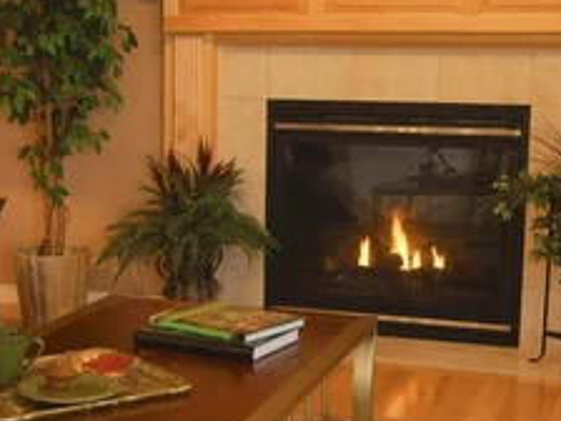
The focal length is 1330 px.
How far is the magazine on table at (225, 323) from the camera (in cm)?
297.7
